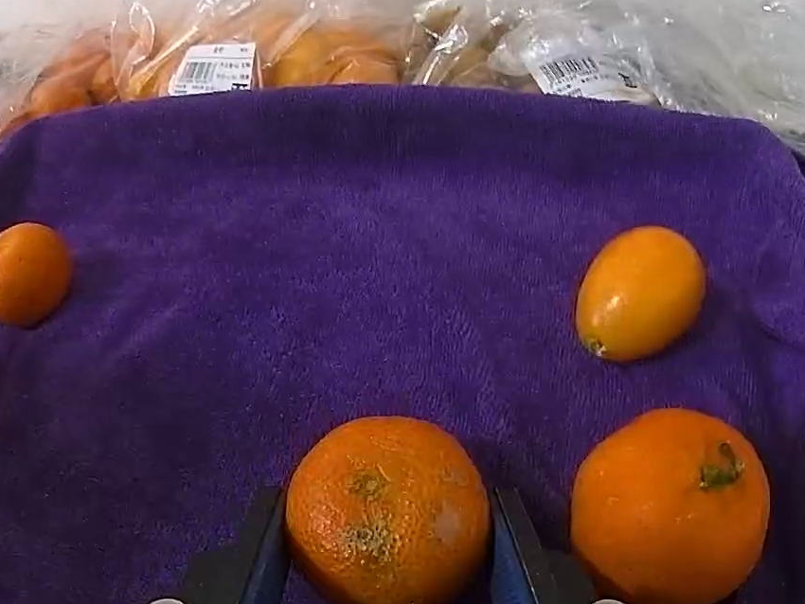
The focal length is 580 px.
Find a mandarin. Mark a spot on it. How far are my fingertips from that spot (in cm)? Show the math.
Where the fingertips would meet: at (393, 516), depth ≈ 12.9 cm
Mandarin: at (388, 517), depth ≈ 9.8 cm
Forward = object depth − fingertip depth = 9.8 − 12.9 = -3.1 cm
Right of the fingertips ≈ -0.1 cm
Down from the fingertips ≈ -0.8 cm
Distance = √(forward² + right² + down²) = √((-3.1)² + (-0.1)² + (-0.8)²) = 3.2 cm
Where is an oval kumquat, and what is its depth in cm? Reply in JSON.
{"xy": [639, 292], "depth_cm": 13.6}
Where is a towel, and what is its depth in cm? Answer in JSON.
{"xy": [376, 240], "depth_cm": 19.0}
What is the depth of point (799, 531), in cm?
10.3
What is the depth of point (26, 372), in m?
0.17
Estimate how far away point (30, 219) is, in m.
0.22
